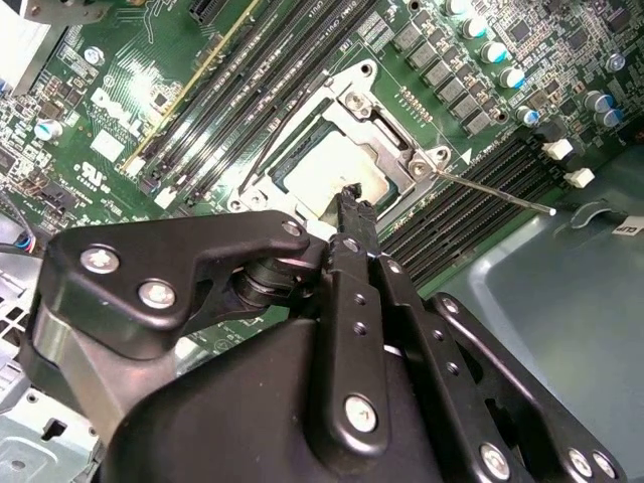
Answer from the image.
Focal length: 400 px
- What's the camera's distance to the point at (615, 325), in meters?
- 0.152 m.
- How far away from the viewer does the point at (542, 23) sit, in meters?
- 0.172 m.
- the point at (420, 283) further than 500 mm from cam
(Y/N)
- N.
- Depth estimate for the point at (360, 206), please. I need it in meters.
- 0.171 m.
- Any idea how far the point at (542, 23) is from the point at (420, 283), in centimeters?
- 14.0 cm.
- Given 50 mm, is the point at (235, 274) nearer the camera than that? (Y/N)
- N.
